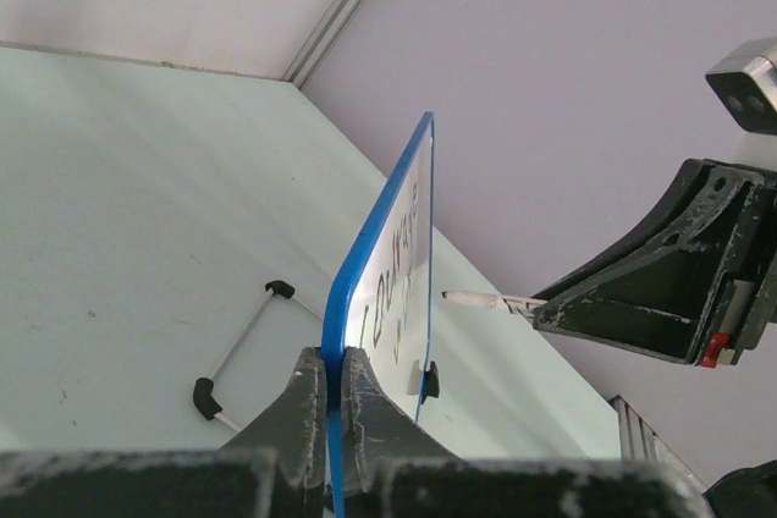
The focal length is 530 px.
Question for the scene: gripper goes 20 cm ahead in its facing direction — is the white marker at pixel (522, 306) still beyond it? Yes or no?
No
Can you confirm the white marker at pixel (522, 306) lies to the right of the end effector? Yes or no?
Yes
